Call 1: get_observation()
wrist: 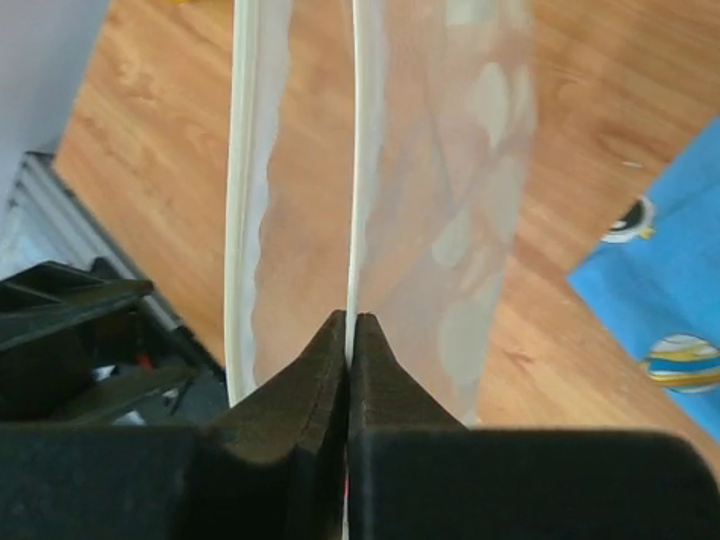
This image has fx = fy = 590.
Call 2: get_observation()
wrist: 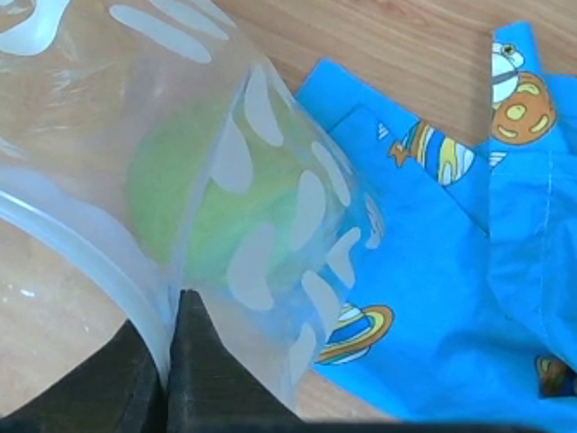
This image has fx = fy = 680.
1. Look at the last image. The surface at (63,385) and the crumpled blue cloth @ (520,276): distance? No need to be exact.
approx 26 cm
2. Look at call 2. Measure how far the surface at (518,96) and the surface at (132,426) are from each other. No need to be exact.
Best guess: 30 cm.
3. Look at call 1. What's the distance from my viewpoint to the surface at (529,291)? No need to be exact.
40 cm from the camera.
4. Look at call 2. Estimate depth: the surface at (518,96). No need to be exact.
Roughly 34 cm from the viewpoint.
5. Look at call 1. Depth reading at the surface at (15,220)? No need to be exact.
79 cm from the camera.
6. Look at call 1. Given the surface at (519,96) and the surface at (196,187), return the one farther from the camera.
The surface at (196,187) is more distant.
